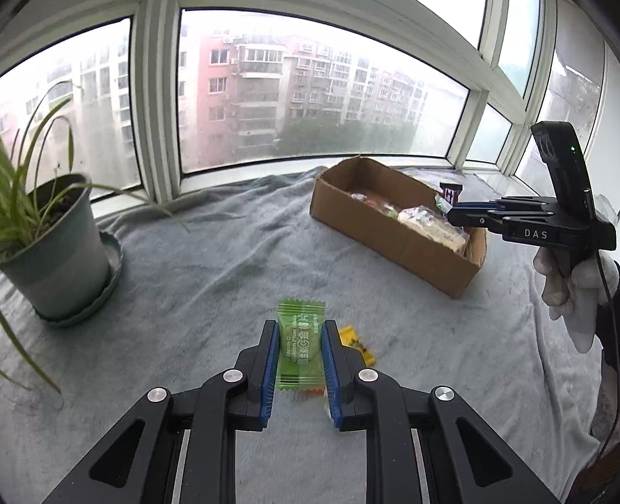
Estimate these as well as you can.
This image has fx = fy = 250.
Query: The point at (332, 345) or the point at (308, 416): which one is farther away from the camera?
Result: The point at (308, 416)
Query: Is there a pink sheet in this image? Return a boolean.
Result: False
Query: What depth does the camera see the light green candy wrapper at, in centimeters? (Use "none" if it's out of view.)
Result: Approx. 10.9 centimeters
Query: Where in the image do you see the cardboard box, and how far from the camera (in centimeters)? (Use "none" if it's out of view.)
Result: (391, 241), 31.2 centimeters
Query: How far away from the viewer does the point at (274, 352) sit, in centimeters?
Result: Approx. 9.5 centimeters
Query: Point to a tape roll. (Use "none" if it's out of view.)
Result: none
